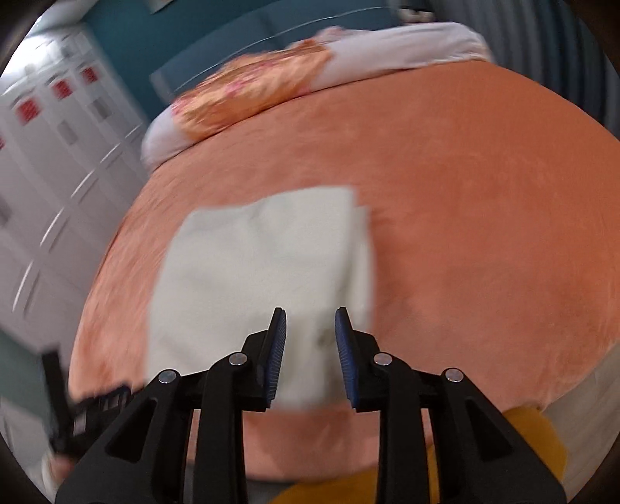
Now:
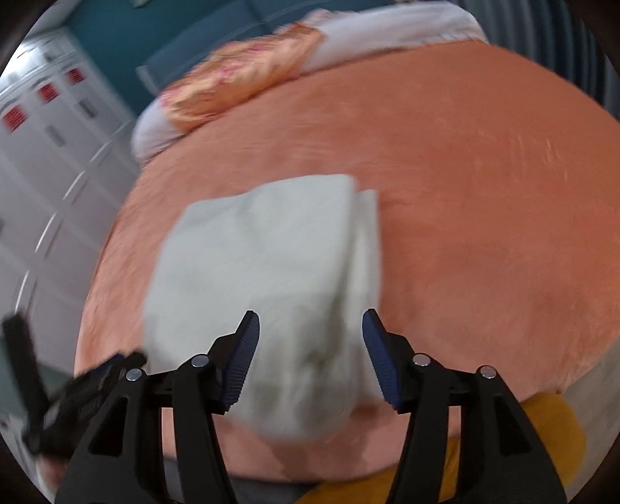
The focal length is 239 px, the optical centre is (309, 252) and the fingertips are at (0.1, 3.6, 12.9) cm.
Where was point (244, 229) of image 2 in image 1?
[245, 235]
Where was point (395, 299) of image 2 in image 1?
[386, 306]
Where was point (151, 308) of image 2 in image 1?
[155, 307]
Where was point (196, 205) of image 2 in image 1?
[202, 212]
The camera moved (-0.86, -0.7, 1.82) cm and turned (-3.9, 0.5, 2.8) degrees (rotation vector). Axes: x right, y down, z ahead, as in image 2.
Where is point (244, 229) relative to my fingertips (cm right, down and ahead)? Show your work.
Match in image 1: (245, 235)
Lens distortion: small
With the camera's turn undone = (245, 235) rotated by (3.9, -0.5, -2.8) degrees = (241, 222)
Disparity in y = 222 - 229 = -7 px, too small to triangulate
Depth ≈ 22.2 cm
Right of the camera ≈ -6.2 cm
Down from the camera ≈ -2.2 cm
From the fingertips = (right, down, depth) - fingertips = (-6.2, -2.2, 22.2) - (0.1, 3.6, 12.9) = (-6.3, -5.8, 9.3) cm
Is that point where the fingertips would close? no
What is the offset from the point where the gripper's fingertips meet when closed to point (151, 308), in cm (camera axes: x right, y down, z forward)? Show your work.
Match in image 1: (155, 307)
Lens distortion: too large to triangulate
Depth ≈ 21.1 cm
Right of the camera ≈ -17.0 cm
Down from the camera ≈ 6.0 cm
From the fingertips = (right, down, depth) - fingertips = (-17.0, 6.0, 21.1) - (0.1, 3.6, 12.9) = (-17.1, 2.4, 8.2) cm
Is that point where the fingertips would close? no
